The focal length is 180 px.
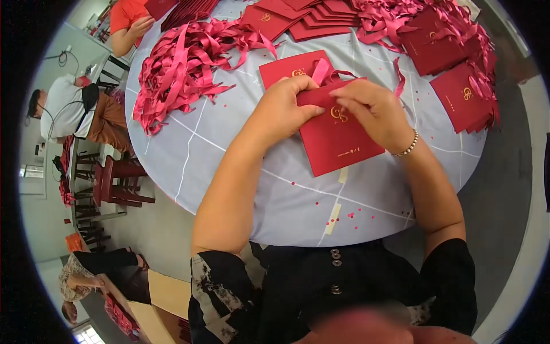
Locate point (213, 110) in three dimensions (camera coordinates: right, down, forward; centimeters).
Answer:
(-15.5, -12.5, 31.9)

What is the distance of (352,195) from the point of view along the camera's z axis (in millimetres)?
294

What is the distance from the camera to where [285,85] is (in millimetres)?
205

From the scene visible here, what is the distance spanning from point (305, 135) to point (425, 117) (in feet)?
0.90

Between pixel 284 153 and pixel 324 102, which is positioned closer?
pixel 324 102

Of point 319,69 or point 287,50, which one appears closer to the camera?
point 319,69

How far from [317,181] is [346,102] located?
0.14 meters

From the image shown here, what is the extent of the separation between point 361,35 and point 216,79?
0.35m

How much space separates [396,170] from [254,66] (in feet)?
1.15

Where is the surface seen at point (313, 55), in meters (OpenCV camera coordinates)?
(0.047, -0.236, 0.298)

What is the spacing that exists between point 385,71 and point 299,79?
229 mm

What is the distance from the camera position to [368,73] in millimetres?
284

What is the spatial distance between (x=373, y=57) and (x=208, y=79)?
1.200ft

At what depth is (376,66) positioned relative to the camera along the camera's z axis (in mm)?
299

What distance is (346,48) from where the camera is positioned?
0.29 m

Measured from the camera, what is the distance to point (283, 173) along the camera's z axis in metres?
0.30

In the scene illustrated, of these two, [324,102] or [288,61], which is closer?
[324,102]

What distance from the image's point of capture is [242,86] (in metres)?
0.32

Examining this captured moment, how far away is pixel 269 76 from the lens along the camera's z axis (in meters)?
0.30

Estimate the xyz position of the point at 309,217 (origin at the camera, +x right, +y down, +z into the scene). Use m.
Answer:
(0.034, 0.078, 0.296)

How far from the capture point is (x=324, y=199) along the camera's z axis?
296 millimetres
